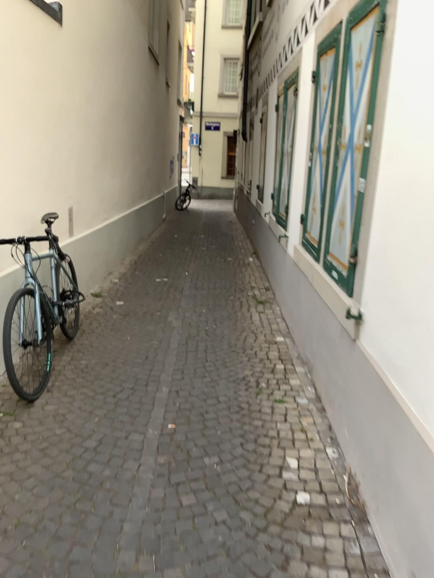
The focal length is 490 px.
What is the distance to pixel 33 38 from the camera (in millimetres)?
3572

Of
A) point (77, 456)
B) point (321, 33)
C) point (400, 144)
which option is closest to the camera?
point (400, 144)

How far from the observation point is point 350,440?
2.38 metres

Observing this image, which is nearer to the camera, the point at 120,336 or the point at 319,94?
the point at 319,94

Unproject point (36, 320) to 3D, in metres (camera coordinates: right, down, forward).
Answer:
(-1.15, 0.21, 3.07)

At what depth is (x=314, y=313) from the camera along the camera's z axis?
3373 mm

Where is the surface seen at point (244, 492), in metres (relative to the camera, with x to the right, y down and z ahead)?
(0.12, 0.95, 2.25)

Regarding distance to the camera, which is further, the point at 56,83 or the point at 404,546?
the point at 56,83

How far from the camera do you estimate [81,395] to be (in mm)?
3061

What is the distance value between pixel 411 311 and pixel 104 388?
2126 mm

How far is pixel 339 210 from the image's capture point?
2.85m

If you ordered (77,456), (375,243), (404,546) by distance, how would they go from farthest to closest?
(77,456), (375,243), (404,546)

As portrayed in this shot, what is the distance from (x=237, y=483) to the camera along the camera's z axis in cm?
231

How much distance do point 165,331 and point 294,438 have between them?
6.49ft

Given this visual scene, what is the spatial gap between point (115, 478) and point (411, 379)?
1442 mm

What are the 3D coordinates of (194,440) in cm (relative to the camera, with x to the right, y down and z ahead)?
(-13, 84, 267)

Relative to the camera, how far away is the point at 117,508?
213cm

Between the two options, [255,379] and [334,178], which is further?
[255,379]

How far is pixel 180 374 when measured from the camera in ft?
11.5

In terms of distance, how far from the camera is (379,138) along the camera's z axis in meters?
2.17

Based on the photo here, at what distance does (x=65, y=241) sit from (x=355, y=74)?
3077 mm

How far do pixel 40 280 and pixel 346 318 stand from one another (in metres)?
2.20

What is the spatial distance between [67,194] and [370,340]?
10.7 ft
